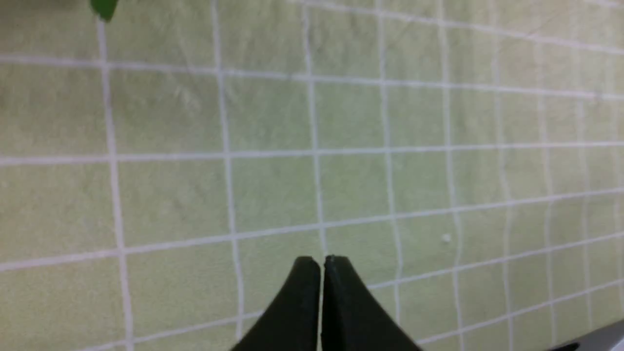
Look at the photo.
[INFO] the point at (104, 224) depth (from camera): 17.9 centimetres
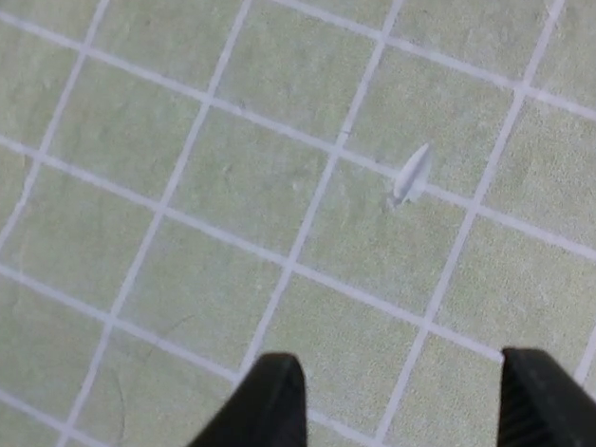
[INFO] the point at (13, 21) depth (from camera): 31.0 centimetres
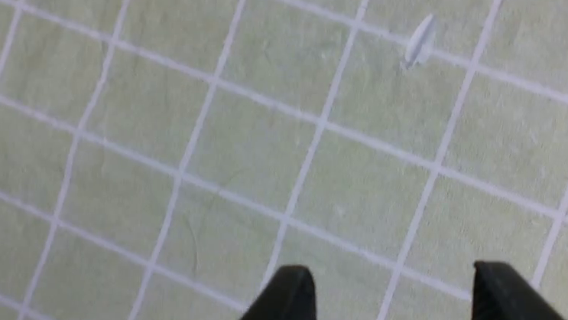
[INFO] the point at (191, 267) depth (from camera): 29.0 centimetres
